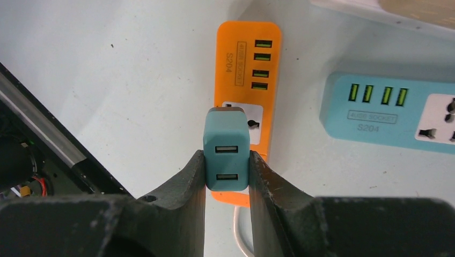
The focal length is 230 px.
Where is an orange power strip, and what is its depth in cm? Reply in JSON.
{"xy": [248, 39], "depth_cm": 16.9}
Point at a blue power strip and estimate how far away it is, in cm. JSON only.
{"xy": [383, 111], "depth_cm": 16.2}
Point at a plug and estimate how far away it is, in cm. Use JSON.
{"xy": [226, 134], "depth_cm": 12.3}
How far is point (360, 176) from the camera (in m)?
0.209
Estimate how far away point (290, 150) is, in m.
0.218
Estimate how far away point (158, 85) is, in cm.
23.2
